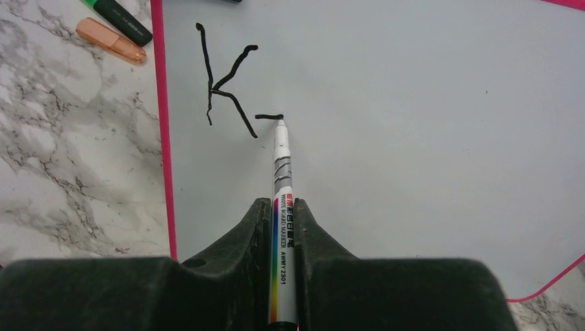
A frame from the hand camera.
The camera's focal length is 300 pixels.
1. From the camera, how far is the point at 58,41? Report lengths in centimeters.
36.4
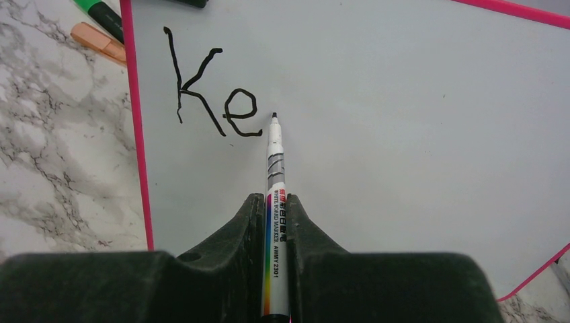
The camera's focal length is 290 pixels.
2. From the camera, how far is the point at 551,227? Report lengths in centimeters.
27.8
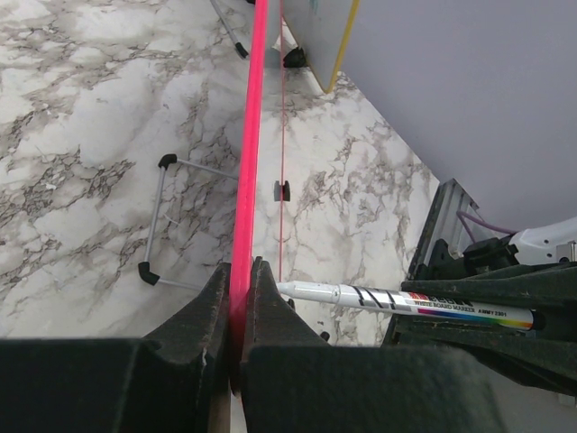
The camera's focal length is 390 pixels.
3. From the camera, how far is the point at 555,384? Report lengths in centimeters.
18.1
